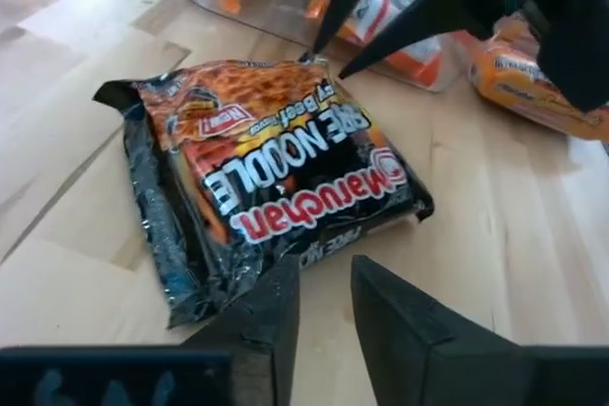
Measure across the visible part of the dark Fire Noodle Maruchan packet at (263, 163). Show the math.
Physical span ≈ 12.2 cm
Endpoints: (139, 205), (375, 127)
Apparent span = sqrt((375 - 139)^2 + (205 - 127)^2) = 249 px
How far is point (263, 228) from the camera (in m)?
0.15
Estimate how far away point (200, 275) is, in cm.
13.8
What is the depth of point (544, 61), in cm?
14.2
